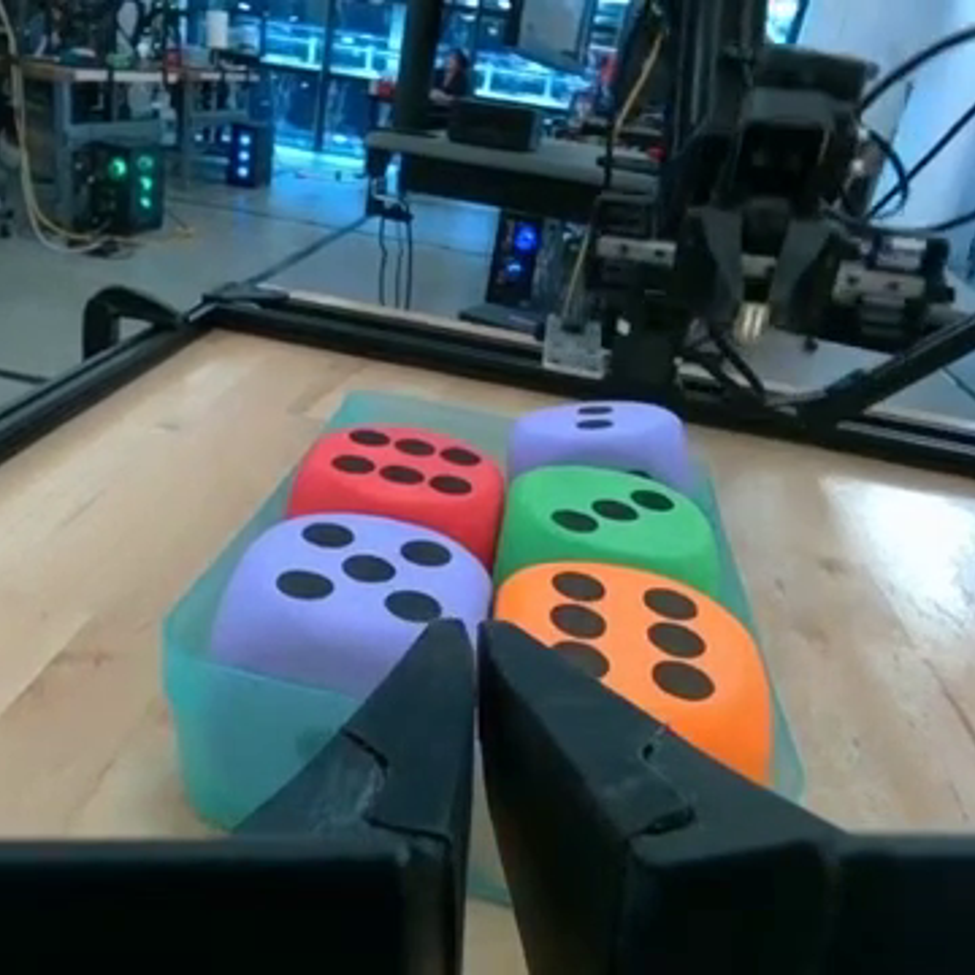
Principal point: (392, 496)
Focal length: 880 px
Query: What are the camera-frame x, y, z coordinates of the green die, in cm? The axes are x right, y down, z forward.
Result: (7.3, 0.6, 32.8)
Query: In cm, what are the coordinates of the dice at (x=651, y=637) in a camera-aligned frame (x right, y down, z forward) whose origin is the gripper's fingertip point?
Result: (6.7, 2.3, 15.2)
